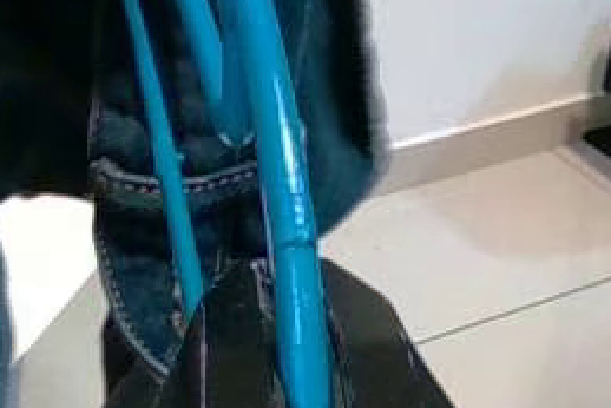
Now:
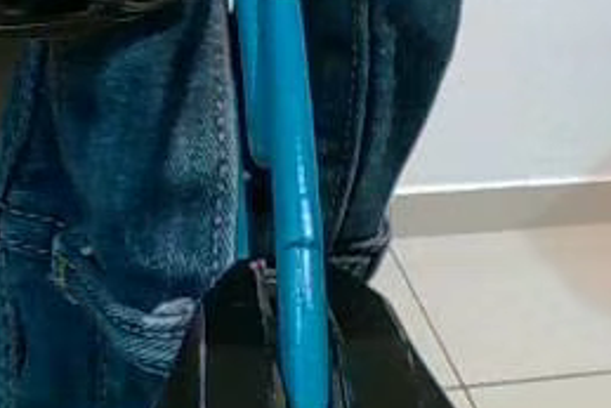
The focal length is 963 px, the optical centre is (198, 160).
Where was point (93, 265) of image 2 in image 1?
moved
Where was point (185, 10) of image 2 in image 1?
moved
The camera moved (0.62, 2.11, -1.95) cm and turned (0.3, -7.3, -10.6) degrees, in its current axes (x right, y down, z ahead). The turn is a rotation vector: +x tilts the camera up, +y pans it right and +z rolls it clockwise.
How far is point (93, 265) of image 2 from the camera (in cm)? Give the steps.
In image 1: it moved, so can't triangulate
Estimated depth ≈ 17.2 cm
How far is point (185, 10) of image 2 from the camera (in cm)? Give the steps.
In image 1: it moved, so can't triangulate
Estimated depth ≈ 15.1 cm
